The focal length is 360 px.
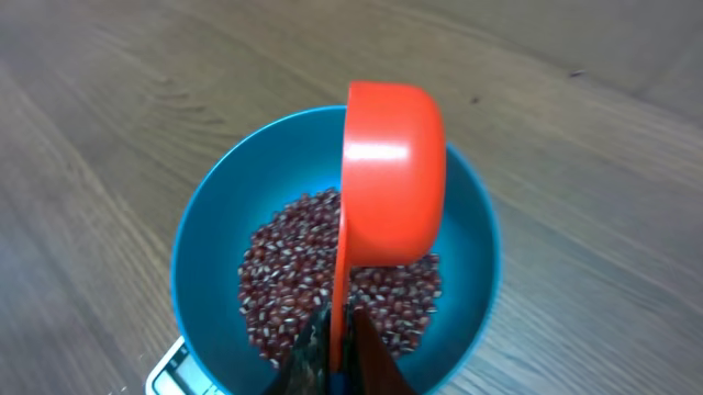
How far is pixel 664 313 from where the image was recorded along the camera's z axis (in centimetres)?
23.7

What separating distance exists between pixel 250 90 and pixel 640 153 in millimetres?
362

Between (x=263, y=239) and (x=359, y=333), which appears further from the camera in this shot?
(x=263, y=239)

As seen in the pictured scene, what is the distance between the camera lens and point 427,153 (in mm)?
98

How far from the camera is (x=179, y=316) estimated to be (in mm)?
171

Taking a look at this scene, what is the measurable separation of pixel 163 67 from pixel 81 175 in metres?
0.15

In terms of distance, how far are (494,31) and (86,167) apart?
442 millimetres

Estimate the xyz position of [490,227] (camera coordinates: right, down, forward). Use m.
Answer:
(0.069, 0.015, 0.173)

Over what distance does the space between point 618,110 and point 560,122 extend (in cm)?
5.2

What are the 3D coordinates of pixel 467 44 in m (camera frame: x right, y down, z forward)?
(0.123, -0.157, 0.369)

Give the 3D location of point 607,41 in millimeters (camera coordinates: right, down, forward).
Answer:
(254, -152, 347)

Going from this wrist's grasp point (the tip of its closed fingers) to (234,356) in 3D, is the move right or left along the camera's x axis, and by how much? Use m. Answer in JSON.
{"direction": "left", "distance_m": 0.058}

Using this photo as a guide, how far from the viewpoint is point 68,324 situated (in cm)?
28.5

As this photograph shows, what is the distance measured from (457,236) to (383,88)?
0.427 feet

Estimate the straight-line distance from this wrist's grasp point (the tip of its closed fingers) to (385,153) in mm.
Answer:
47

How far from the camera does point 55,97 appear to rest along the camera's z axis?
41.2cm

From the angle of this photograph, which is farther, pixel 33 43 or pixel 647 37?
pixel 33 43

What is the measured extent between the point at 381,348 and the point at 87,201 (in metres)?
0.37

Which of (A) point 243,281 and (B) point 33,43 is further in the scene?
(B) point 33,43

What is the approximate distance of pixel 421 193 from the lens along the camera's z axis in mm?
97

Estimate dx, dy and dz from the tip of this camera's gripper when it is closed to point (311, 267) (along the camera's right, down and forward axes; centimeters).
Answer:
(-2.3, 1.0, 12.8)

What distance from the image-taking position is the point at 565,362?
231 mm

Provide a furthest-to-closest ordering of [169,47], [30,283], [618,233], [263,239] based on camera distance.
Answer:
[169,47] → [30,283] → [618,233] → [263,239]

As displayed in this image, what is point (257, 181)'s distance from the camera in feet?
0.77

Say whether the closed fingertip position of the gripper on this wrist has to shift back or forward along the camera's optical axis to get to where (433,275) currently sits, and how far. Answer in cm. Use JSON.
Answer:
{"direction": "forward", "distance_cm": 12.4}

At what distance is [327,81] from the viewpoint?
37.0 cm

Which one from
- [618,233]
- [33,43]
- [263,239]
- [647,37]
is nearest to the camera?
[263,239]
